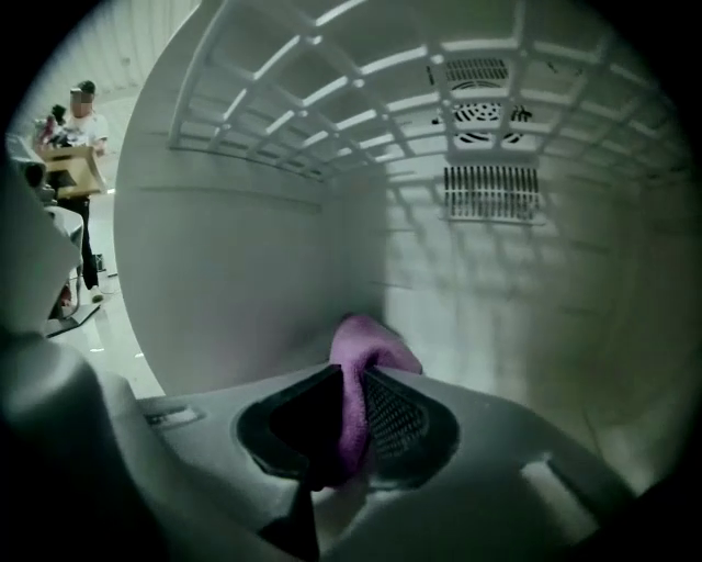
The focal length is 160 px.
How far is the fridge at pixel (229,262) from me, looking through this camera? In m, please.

~0.124 m

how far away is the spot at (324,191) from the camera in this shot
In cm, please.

~18.7 cm

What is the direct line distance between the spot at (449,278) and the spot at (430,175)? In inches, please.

~3.9 in

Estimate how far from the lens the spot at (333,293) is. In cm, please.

~22.3 cm

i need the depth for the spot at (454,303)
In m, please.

~0.146 m

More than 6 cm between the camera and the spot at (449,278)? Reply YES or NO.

YES

